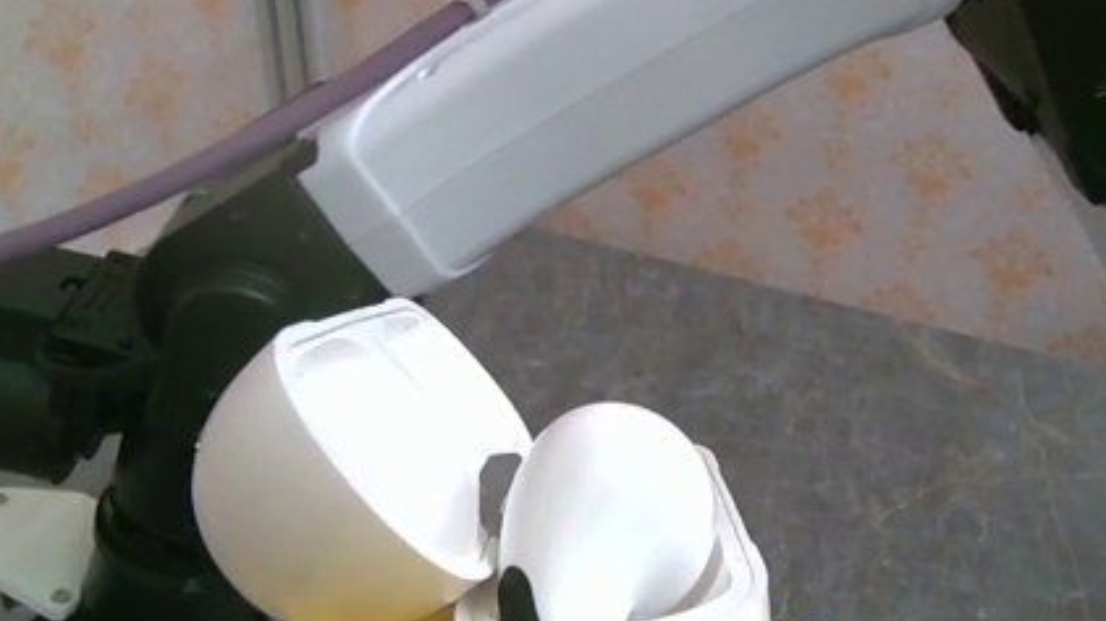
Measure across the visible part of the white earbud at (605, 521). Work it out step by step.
True size ≈ 1.4 cm
Endpoints: (501, 521), (714, 521)
Size in the image = 714 - 501 = 213 px
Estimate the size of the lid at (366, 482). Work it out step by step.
True size ≈ 1.9 cm
Endpoints: (250, 366), (468, 585)
Size in the image = √((468 - 250)² + (585 - 366)²) = 309 px
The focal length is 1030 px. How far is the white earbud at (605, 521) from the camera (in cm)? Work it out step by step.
Distance from the camera = focal length × true size / size in the image = 1030 × 1.4 / 213 = 6.8 cm
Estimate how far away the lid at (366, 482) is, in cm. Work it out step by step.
Distance from the camera = focal length × true size / size in the image = 1030 × 1.9 / 309 = 6.3 cm
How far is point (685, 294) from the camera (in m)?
0.759
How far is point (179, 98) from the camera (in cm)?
81.5
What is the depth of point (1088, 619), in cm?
51.3
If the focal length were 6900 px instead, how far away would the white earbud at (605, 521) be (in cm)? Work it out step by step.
Distance from the camera = focal length × true size / size in the image = 6900 × 1.4 / 213 = 45.4 cm
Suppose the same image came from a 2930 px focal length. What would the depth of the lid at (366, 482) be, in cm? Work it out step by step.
Distance from the camera = focal length × true size / size in the image = 2930 × 1.9 / 309 = 18.0 cm
